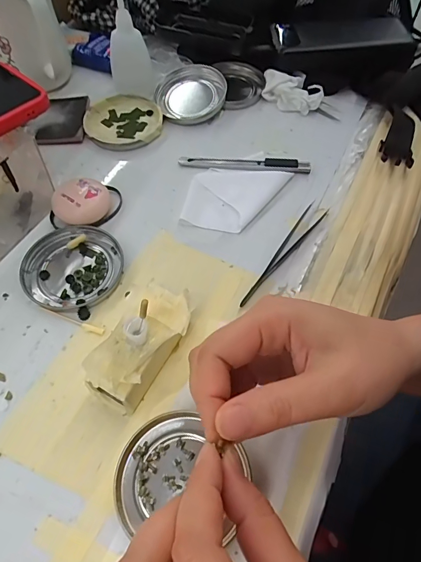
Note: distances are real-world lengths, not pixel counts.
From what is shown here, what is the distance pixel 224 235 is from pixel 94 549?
240 millimetres

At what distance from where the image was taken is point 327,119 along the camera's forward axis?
1.404 feet

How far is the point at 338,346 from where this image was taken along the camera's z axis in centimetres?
19.1

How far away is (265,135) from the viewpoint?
41.6 centimetres

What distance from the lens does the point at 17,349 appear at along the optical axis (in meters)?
0.289

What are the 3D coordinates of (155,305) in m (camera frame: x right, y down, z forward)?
(-0.038, 0.017, 0.270)

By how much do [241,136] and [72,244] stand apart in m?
0.208

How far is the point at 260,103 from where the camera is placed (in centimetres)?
44.3

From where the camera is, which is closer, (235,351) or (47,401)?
(235,351)

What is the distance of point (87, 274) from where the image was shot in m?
0.318

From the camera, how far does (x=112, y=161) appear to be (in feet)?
1.276

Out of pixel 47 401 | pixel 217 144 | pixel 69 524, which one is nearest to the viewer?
pixel 69 524

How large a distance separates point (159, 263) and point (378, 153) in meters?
0.240

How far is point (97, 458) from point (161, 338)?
85 millimetres

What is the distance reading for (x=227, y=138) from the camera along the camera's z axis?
406 mm

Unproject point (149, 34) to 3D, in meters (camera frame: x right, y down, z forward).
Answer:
(-0.076, -0.311, 0.498)

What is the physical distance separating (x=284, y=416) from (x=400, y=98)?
0.390 meters

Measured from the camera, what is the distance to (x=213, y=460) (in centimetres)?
16.4

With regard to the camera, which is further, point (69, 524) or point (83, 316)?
point (83, 316)

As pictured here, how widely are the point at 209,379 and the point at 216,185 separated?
9.06 inches

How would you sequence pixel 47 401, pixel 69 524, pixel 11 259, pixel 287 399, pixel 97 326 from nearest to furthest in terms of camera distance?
pixel 287 399 → pixel 69 524 → pixel 47 401 → pixel 97 326 → pixel 11 259

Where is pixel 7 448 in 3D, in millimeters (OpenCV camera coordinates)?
(-130, 107, 252)

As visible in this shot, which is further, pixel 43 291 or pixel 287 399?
pixel 43 291
